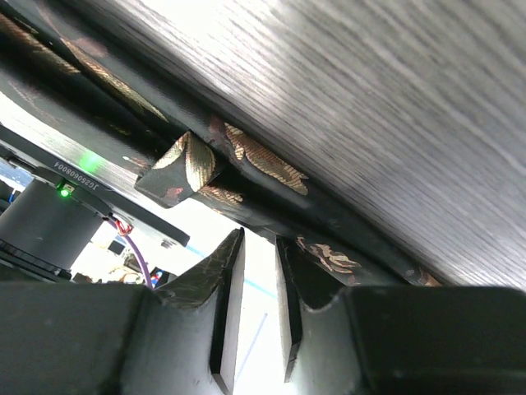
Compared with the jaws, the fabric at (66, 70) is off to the left.
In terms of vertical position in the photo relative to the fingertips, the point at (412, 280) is further down.
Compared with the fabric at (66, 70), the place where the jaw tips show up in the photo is lower.
